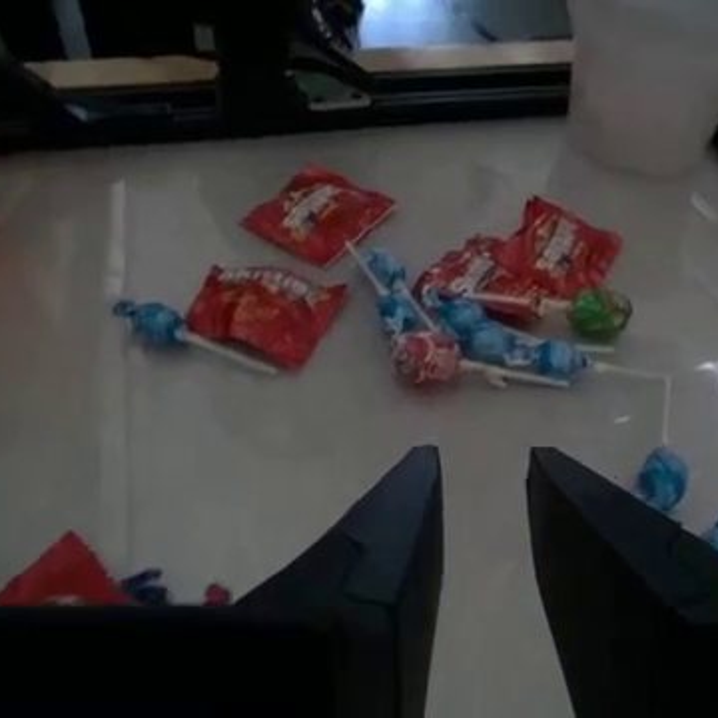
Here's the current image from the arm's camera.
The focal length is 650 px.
From the camera's view, which way would the green sweet have to be slid to move it away from the gripper, left or right?
Answer:
Right.
Would the blue-wrapped lollipop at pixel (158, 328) be cut away before the middle if you cropped the photo bit by bit from its right side?
Answer:
No.
If the red packet at pixel (260, 308) were pushed directly away from the green sweet, would it move to the right or left in the image?
Answer:
Left.
Would nudging the small red candy at pixel (425, 350) rightward in the camera's view give it more room from the blue-wrapped lollipop?
Answer:
Yes.
Filling the blank in 'the red packet at pixel (260, 308) is to the ___ of the small red candy at pixel (425, 350)', which word makes it true, left or right?
Answer:
Left.
